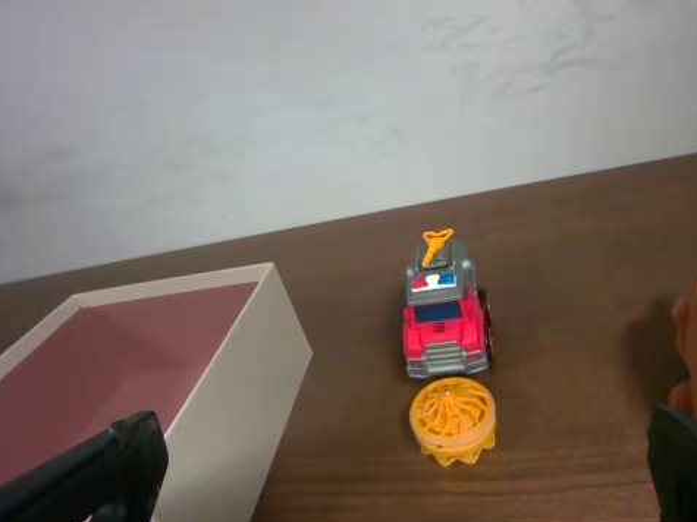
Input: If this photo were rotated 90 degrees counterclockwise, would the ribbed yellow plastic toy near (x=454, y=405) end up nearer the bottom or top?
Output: top
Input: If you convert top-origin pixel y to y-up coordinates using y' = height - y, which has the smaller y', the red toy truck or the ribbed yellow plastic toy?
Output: the ribbed yellow plastic toy
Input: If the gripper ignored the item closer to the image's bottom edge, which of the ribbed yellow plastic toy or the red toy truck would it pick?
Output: the red toy truck
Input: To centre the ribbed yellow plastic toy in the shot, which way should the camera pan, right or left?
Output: right
